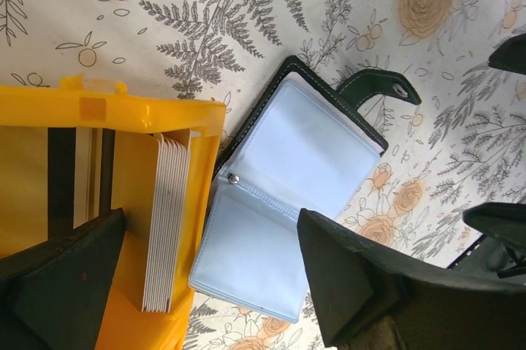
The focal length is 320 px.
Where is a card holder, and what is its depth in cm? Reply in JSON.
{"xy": [296, 162], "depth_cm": 19.6}
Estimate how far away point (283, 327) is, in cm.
26.6
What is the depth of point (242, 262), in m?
0.184
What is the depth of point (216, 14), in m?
0.160
